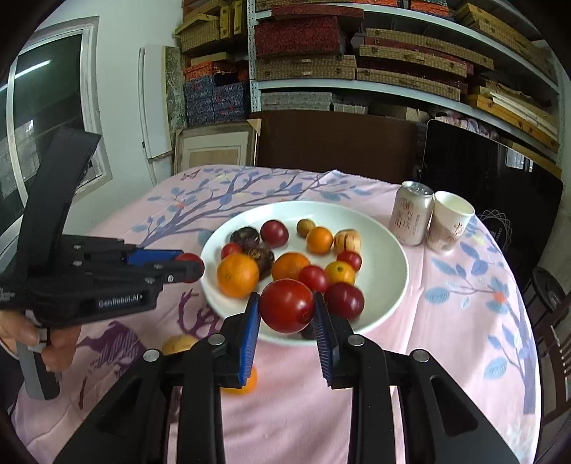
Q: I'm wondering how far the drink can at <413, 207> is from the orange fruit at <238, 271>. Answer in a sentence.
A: The distance from the orange fruit at <238, 271> to the drink can at <413, 207> is 25.2 cm.
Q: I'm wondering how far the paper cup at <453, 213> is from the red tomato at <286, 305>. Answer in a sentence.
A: The distance from the red tomato at <286, 305> to the paper cup at <453, 213> is 27.7 cm.
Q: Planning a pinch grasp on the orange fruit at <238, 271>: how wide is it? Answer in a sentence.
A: Side to side, the width of the orange fruit at <238, 271> is about 4.5 cm.
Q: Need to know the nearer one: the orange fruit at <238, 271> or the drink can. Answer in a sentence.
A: In the comparison between the orange fruit at <238, 271> and the drink can, the closer to the camera is the orange fruit.
